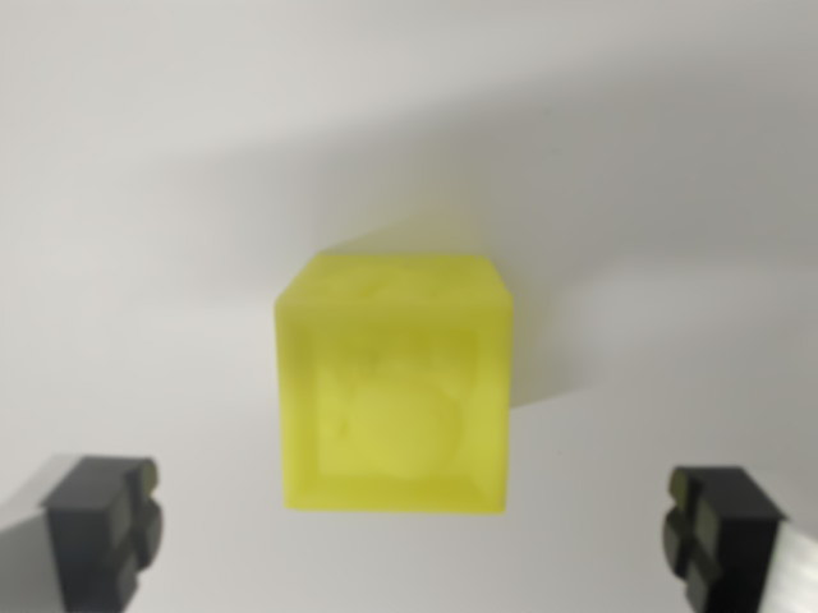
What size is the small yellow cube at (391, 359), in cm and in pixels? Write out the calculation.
Real span: about 7.1 cm
Endpoints: (389, 509), (394, 255)
Apparent span = sqrt((394 - 389)^2 + (509 - 255)^2) = 254 px
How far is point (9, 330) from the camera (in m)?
0.20
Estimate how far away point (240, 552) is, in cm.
22.3
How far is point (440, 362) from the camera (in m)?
0.15
